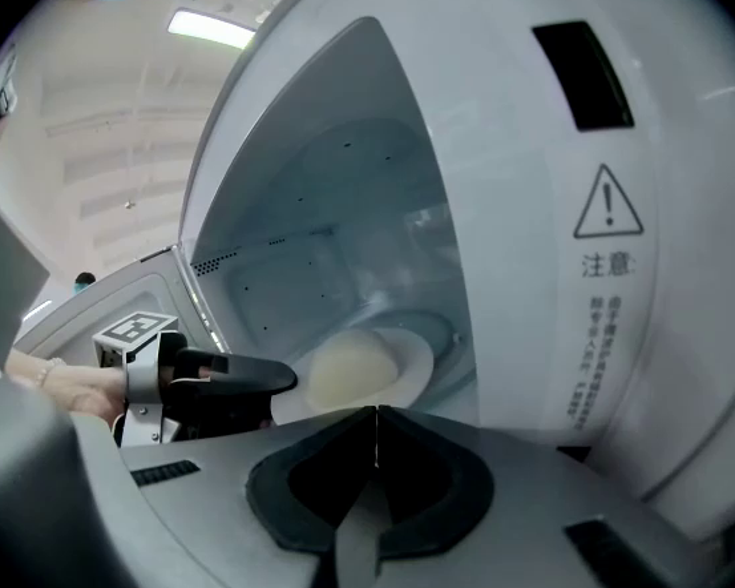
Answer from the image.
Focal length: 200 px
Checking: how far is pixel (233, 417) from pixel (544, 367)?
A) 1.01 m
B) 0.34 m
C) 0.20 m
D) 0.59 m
C
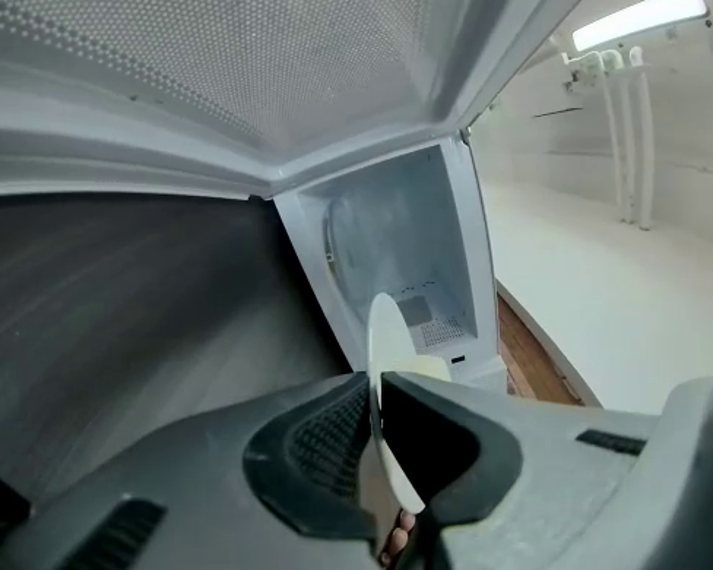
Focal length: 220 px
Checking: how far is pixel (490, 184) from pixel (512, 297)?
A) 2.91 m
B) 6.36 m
A
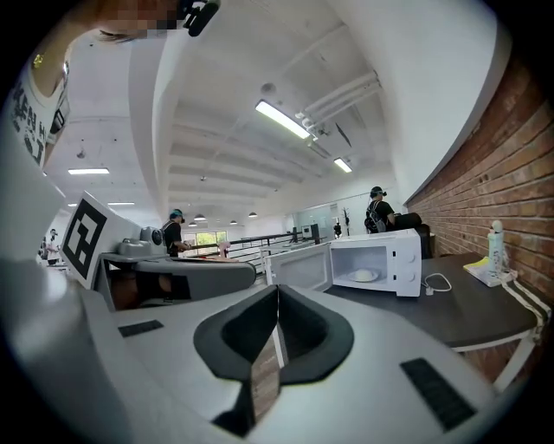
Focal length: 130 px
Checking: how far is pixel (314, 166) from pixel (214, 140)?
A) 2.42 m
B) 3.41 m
B
